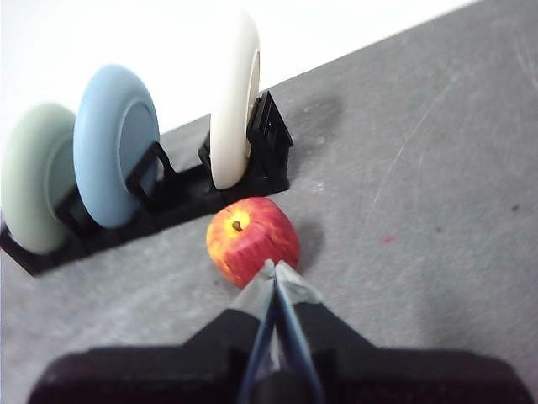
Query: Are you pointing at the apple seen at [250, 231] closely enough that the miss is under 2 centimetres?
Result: no
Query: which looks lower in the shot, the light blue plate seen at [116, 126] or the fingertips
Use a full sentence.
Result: In the shot, the fingertips appear lower than the light blue plate seen at [116, 126].
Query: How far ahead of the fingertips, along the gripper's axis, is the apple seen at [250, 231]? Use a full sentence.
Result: The remaining forward travel before the fingers are even with the apple seen at [250, 231] is 13.7 centimetres.
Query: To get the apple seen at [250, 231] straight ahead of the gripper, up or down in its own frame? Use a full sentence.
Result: For pointing at the apple seen at [250, 231], the required vertical shift in the gripper's frame is down.
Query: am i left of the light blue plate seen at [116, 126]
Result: no
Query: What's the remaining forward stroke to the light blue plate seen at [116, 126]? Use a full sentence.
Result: The remaining forward travel before the fingers are even with the light blue plate seen at [116, 126] is 29.3 centimetres.
